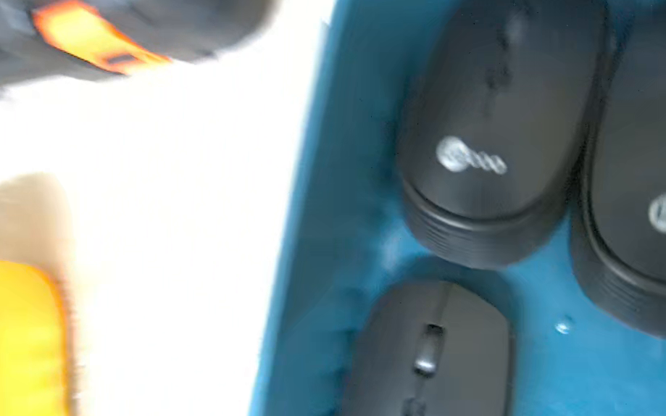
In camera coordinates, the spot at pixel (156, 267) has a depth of 10 in.
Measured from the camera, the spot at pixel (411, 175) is 7 in away.
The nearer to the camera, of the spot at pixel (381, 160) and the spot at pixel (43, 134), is the spot at pixel (381, 160).
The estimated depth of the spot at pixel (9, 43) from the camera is 9 in.
